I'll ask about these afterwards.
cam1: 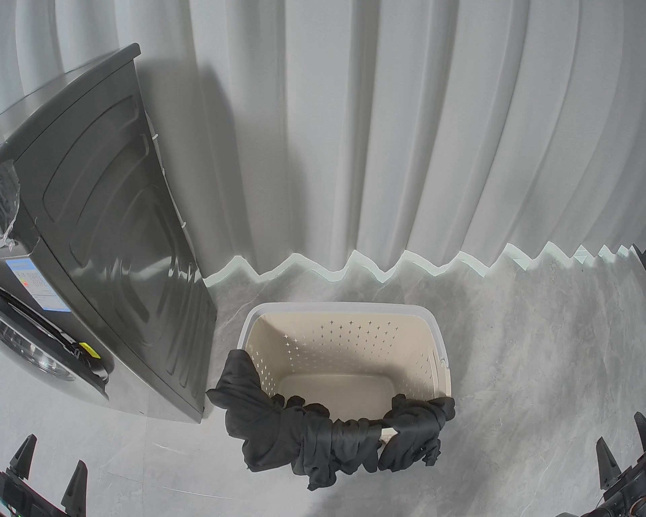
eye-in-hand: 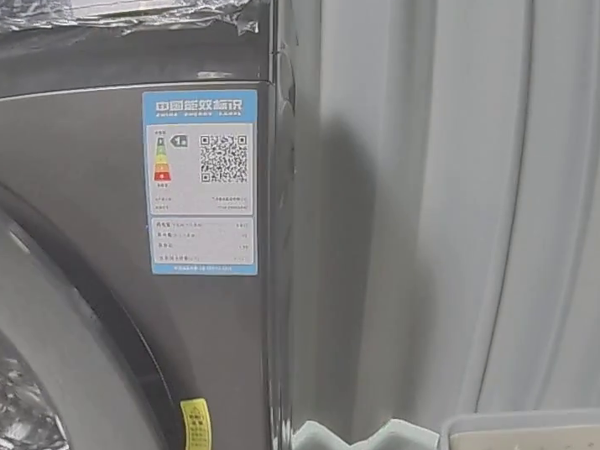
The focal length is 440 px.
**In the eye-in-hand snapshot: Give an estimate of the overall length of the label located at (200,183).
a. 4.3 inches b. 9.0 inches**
a.

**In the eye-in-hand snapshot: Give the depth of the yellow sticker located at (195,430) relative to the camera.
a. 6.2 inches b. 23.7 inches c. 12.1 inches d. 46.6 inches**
c.

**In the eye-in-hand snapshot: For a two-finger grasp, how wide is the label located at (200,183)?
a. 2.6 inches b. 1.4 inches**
a.

